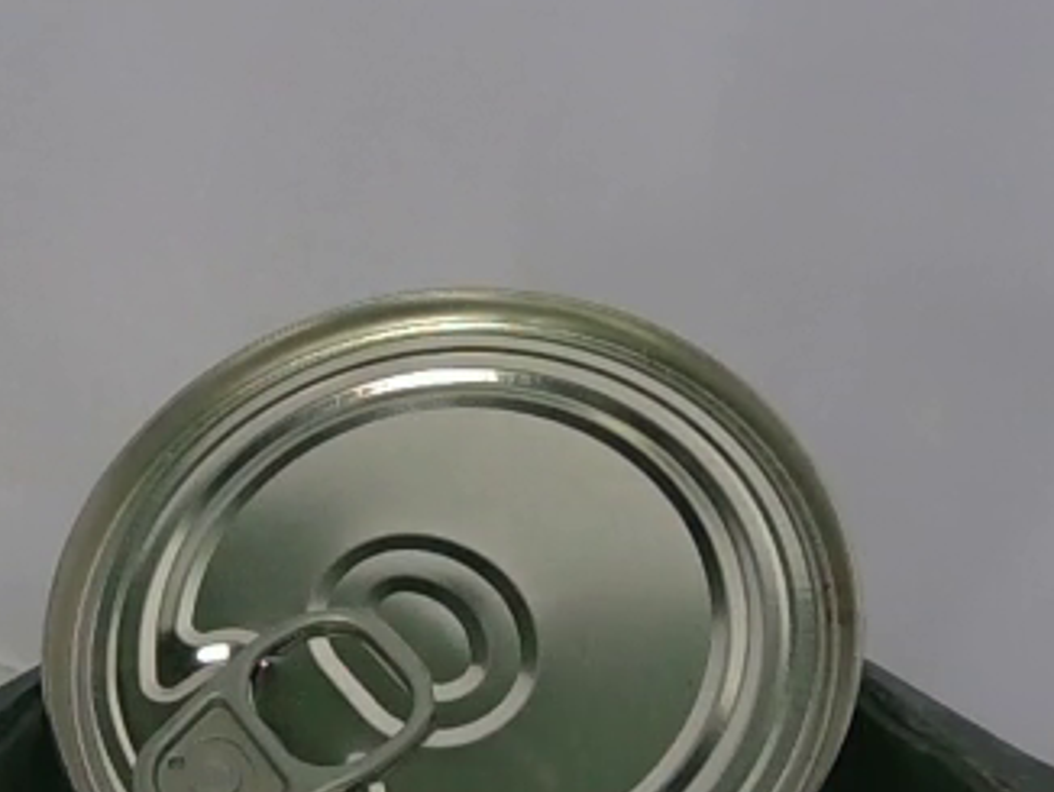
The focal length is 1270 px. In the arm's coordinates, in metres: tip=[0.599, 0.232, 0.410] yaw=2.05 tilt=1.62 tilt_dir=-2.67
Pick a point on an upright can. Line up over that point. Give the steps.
Upright can: at (454, 606)
Where the gripper would land: (458, 683)
Offset right in the picture ≈ 0.001 m
Offset up in the picture ≈ -0.003 m
Picture right, in the arm's axes = (cos(yaw), sin(yaw)) = (cos(2.05), sin(2.05)) = (-0.461, 0.887)
Picture up, in the arm's axes = (-sin(yaw), cos(yaw)) = (-0.887, -0.461)
Move = offset right * picture right + offset up * picture up = 0.001 * (-0.461, 0.887) + (-0.003) * (-0.887, -0.461) = (0.002, 0.002) m
Goal = tip + move = (0.599, 0.232) + (0.002, 0.002) = (0.601, 0.234) m
Length of the move = sqrt(0.002^2 + 0.002^2) = 0.003 m
Lined up already (within 0.02 m)? 0.003 < 0.02, so yes
